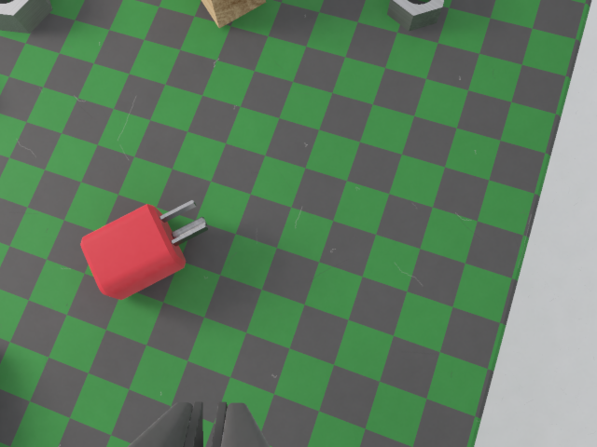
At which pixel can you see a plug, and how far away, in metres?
[138,250], 0.237 metres

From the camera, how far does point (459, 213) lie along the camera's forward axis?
26.4 centimetres

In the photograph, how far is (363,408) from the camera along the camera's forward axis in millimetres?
244

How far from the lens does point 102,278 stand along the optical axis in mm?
234

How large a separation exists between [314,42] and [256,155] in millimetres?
69

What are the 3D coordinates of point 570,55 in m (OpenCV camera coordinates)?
(0.134, -0.083, 0.281)

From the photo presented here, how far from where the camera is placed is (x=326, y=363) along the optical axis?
24.9 centimetres

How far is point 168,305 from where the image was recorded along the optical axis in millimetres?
257

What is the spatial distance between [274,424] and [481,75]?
0.639ft

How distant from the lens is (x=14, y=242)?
10.47 inches

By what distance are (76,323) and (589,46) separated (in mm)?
964

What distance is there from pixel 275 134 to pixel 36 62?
138mm

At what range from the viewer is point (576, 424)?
0.804 m

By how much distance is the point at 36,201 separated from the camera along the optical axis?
0.888ft

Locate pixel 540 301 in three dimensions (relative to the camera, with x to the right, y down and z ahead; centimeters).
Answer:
(36.0, 11.6, 84.6)
